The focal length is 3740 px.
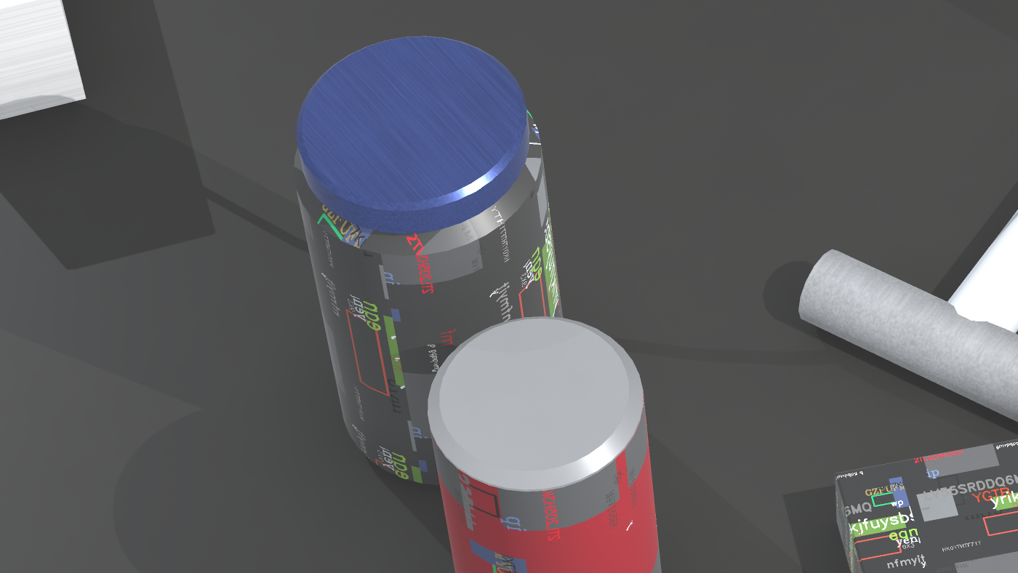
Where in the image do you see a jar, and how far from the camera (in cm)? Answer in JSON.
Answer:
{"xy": [418, 226], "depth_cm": 116.1}

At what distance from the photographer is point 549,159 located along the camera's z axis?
135.7 cm

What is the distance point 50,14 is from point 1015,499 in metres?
0.40

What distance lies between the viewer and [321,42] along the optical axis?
4.604ft

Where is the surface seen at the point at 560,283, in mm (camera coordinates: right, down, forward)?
(18, -1, 1321)

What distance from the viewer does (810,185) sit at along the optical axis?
4.392ft

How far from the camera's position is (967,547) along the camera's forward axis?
3.940 feet

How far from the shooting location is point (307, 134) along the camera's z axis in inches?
46.27

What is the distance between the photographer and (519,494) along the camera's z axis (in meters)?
1.12

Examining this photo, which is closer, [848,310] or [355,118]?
[355,118]

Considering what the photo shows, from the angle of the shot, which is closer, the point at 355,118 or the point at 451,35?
the point at 355,118

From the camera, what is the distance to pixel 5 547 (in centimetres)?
127.0

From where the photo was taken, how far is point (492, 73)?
1185 millimetres

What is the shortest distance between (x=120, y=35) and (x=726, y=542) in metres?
0.33

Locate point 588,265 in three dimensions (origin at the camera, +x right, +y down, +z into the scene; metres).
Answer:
(0.028, -0.007, 1.325)

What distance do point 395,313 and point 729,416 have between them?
0.478ft

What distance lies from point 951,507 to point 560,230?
199mm
